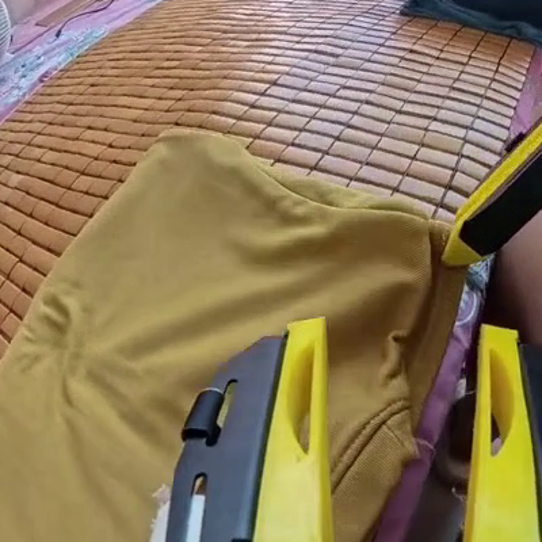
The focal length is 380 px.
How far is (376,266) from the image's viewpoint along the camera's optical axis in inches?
9.82

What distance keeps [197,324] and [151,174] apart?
0.175 metres

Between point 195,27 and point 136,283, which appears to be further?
point 195,27

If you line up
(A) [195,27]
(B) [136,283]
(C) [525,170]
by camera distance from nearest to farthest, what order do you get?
(C) [525,170] → (B) [136,283] → (A) [195,27]

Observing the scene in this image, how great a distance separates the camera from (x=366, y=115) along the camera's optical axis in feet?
1.232

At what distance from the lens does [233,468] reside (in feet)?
0.245

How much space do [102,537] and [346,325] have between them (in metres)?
0.219

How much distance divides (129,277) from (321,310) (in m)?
0.166

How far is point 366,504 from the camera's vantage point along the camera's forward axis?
0.623 feet

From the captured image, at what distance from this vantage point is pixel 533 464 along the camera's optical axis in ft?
0.186

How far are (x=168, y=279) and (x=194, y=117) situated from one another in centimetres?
22.8

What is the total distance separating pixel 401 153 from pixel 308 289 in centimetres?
17.1

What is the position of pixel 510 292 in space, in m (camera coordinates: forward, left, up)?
(0.253, -0.182, -0.013)

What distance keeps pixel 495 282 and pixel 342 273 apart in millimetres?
133

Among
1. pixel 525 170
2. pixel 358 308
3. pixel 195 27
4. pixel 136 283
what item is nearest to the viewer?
pixel 525 170

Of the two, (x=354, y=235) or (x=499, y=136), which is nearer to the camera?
(x=354, y=235)

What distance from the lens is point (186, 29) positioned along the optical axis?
628mm

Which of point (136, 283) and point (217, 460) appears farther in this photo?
point (136, 283)

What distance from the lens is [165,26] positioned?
668mm

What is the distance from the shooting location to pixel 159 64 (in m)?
0.561

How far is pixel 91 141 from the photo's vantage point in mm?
476

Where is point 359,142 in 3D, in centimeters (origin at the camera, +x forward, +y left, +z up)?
(35.2, -7.9, 12.4)

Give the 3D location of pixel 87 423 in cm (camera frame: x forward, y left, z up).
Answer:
(25.6, 13.9, -10.1)
